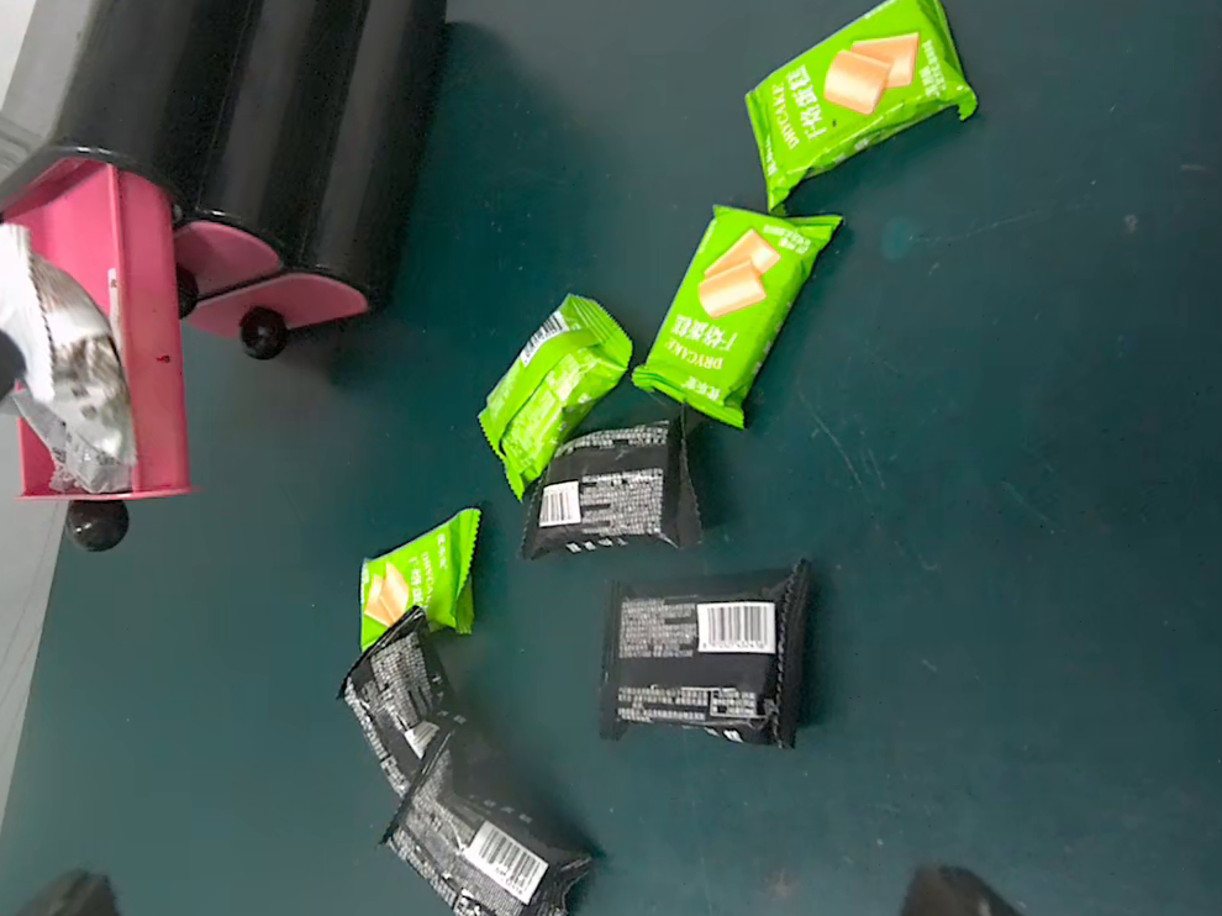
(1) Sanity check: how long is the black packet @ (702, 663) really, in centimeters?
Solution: 7.2
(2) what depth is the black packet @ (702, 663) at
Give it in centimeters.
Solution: 28.0
